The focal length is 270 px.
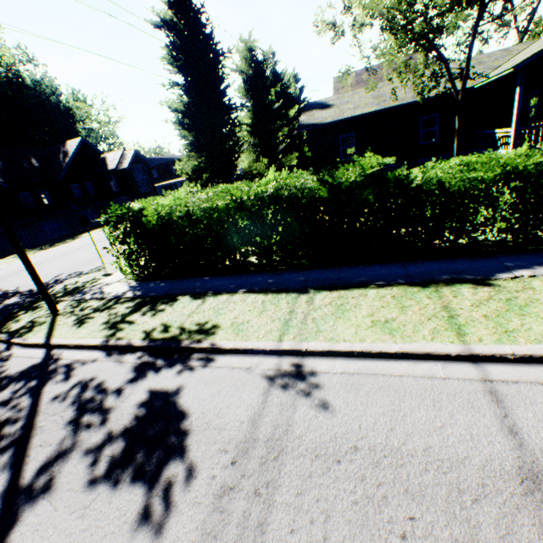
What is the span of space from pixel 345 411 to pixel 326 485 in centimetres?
86

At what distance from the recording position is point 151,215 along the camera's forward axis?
858 cm

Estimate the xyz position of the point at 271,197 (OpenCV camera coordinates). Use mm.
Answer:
(11, -1910, 6984)

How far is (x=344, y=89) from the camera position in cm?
3641

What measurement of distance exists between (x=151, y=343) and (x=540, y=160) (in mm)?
8534

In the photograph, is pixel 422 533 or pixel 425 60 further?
pixel 425 60

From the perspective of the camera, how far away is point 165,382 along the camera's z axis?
175 inches

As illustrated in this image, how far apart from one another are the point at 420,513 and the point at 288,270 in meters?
5.68

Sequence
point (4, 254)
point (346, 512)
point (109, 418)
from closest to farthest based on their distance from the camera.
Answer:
point (346, 512)
point (109, 418)
point (4, 254)

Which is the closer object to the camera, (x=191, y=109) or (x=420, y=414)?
(x=420, y=414)

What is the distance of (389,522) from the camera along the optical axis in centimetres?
227

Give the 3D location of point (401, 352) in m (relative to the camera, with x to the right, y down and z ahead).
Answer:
(1.86, 1.16, 3.89)

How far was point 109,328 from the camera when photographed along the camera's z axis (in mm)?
6391

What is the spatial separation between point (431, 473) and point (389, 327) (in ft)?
7.12

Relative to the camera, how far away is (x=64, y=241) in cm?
2411

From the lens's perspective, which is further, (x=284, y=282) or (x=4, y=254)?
(x=4, y=254)

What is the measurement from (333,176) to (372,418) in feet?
17.1

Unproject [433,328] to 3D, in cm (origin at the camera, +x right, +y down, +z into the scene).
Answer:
(249, 88, 418)

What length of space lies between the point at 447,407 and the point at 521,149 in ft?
20.7

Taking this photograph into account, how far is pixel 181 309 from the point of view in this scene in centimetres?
659

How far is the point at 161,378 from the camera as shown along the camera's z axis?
4.55 m

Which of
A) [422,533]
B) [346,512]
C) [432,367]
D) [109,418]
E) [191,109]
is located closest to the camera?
[422,533]

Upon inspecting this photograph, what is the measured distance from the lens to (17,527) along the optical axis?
9.26ft
